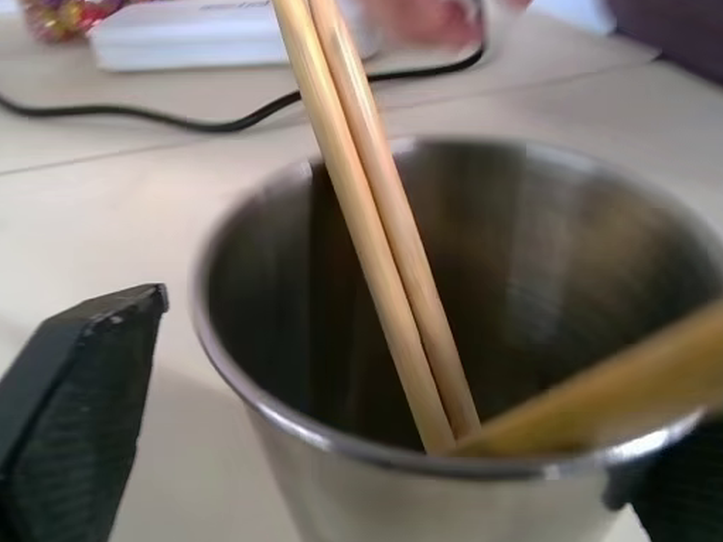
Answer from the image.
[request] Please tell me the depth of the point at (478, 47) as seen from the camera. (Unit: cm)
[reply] 39.8 centimeters.
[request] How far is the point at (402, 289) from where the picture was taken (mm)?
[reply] 89 millimeters.
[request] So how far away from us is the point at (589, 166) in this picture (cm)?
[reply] 9.3 centimeters.
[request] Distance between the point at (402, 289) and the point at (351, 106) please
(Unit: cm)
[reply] 3.1 centimeters.
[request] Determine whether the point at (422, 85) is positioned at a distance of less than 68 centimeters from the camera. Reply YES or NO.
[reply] YES.
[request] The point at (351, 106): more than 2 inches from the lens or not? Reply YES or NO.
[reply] YES.
